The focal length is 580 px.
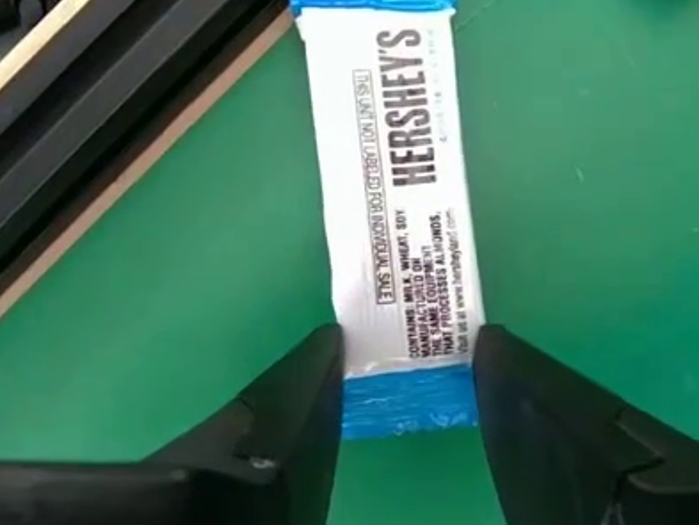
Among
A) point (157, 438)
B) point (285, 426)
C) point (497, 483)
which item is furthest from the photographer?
point (157, 438)

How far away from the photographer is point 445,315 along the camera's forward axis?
0.108 m

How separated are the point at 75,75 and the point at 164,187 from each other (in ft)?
0.089

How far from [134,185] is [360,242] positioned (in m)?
0.051

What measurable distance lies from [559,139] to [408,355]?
0.055 metres

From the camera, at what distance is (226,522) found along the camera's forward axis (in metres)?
0.044

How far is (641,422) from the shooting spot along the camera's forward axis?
6.7cm

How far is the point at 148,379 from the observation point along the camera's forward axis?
0.392 feet

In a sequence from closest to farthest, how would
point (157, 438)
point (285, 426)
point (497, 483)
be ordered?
1. point (285, 426)
2. point (497, 483)
3. point (157, 438)

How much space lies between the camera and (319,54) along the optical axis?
111 millimetres

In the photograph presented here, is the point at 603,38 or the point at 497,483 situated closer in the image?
the point at 497,483

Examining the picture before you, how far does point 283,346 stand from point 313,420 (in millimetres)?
45

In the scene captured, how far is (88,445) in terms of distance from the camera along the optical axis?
119mm

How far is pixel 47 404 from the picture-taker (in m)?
0.120

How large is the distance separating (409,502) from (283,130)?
3.18 inches

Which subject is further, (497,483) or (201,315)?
(201,315)

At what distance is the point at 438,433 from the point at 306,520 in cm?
4.9

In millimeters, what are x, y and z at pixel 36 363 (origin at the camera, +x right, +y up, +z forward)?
(-66, -21, 120)

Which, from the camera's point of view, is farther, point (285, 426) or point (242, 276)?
point (242, 276)

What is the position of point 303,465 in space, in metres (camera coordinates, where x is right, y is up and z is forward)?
(-0.006, -0.025, 0.070)

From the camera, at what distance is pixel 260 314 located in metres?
0.120

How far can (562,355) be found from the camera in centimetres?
11.8

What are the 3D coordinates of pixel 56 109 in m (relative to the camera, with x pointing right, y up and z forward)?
(-0.057, 0.030, 0.110)
